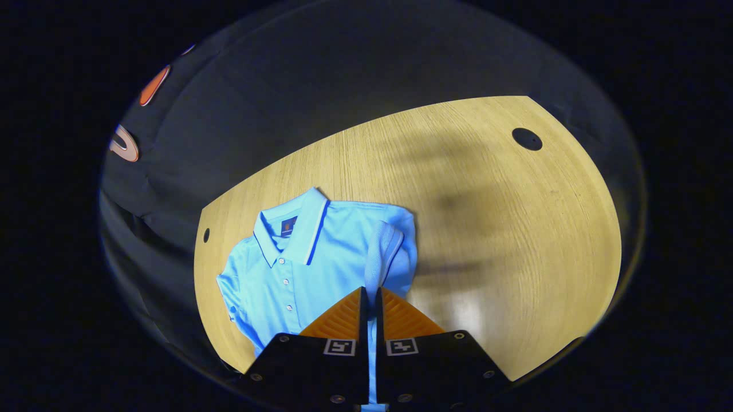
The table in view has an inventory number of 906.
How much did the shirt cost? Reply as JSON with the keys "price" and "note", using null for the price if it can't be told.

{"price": null, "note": "The photo doesn't show what the shirt cost."}

In this image, is the light wooden tabletop at <487, 229> over 70 mm away from the camera?

Yes

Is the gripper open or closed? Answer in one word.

Closed

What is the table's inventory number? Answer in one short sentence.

The table's inventory number is 906.

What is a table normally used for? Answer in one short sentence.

A table is normally used as a flat surface for putting things on or working at.

distance from the surface at <400, 327> to the light wooden tabletop at <487, 229>? Use millimeters.

156

Please report the distance between the lens and the surface at <320, 98>. Use millimeters.

226

